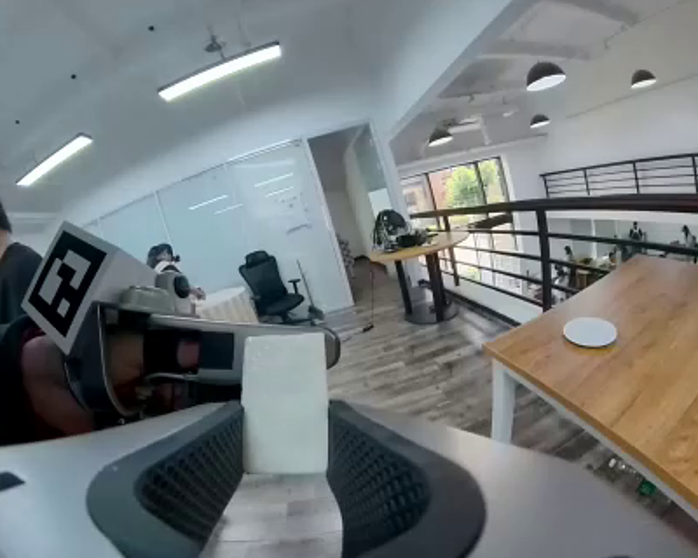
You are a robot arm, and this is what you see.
What's the additional depth of the point at <229, 89> compared with the white rectangular food block near <288, 403>?
[1] 17.9 ft
[2] 4.3 ft
[3] 8.8 ft
[4] 2.1 ft
Answer: 3
What is the depth value of the point at <89, 75>?
[1] 5.1 ft
[2] 2.7 ft
Answer: 1
From where this photo was taken, how far away is the point at <379, 234>?
[1] 4.4 ft
[2] 20.3 ft
[3] 2.1 ft
[4] 9.4 ft
Answer: 4
What distance is the point at <285, 77> from the camera at?
[1] 3.2 ft
[2] 5.5 ft
[3] 1.9 ft
[4] 9.6 ft
Answer: 4
What's the range from the camera to the point at <417, 60>?
[1] 26.2 ft
[2] 50.6 ft
[3] 13.6 ft
[4] 7.1 ft
Answer: 4
Tell me the distance from the viewpoint to the point at <419, 330>.
[1] 13.8 ft
[2] 22.7 ft
[3] 8.4 ft
[4] 5.1 ft
Answer: 3
